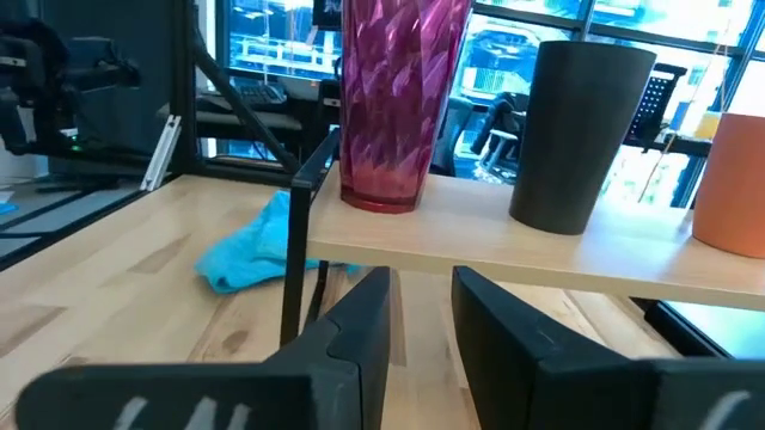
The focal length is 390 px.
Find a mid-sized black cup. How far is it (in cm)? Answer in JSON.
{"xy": [591, 75], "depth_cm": 24.0}
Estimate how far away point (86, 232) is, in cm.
48.3
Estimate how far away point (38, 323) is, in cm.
32.7
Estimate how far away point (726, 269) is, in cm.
27.1
